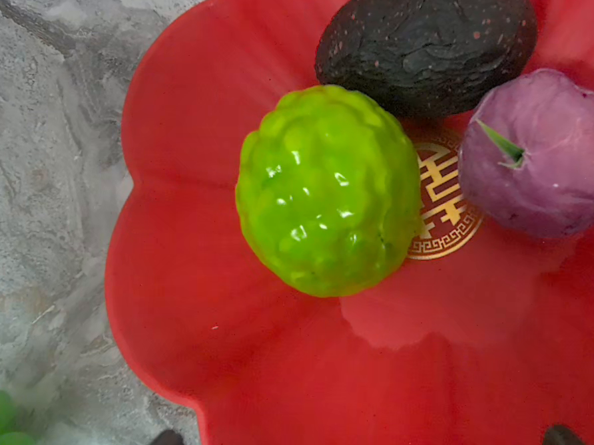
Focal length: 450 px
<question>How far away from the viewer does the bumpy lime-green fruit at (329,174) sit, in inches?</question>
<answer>5.7 in or so.</answer>
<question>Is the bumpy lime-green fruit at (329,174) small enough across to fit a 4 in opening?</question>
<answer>yes</answer>
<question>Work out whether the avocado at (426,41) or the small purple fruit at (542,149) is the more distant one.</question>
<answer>The avocado, I'd say.</answer>
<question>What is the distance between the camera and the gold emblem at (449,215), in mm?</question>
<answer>The camera is 202 mm from the gold emblem at (449,215).</answer>
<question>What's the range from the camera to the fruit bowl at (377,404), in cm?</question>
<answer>Looks like 17.0 cm.</answer>
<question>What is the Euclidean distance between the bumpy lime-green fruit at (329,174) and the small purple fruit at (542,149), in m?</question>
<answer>Roughly 0.070 m in a straight line.</answer>
